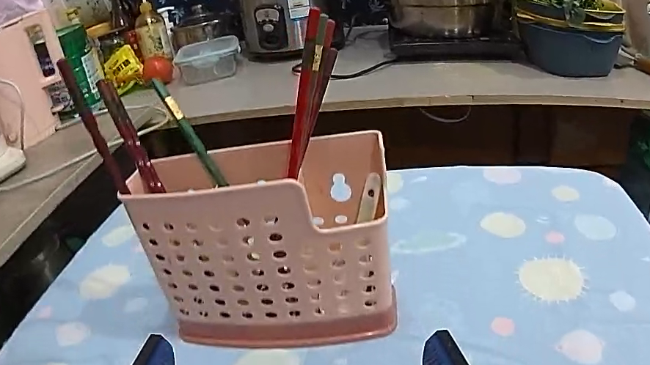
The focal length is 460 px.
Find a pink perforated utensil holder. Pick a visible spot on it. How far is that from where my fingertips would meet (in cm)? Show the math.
Where the fingertips would meet: at (302, 353), depth: about 12.9 cm
Pink perforated utensil holder: at (265, 260), depth: about 31.2 cm
Ahead = object depth - fingertip depth = 31.2 - 12.9 = 18.3 cm
Right of the fingertips: about -2.4 cm
Down from the fingertips: about -1.5 cm
Straight-line distance = sqrt(ahead^2 + right^2 + down^2) = sqrt(18.3^2 + (-2.4)^2 + (-1.5)^2) = 18.5 cm
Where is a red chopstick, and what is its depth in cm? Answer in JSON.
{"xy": [65, 68], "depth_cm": 25.0}
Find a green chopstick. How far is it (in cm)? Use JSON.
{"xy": [187, 131], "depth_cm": 33.2}
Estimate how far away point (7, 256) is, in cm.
45.6
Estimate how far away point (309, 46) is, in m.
0.274
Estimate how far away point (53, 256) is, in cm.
68.8
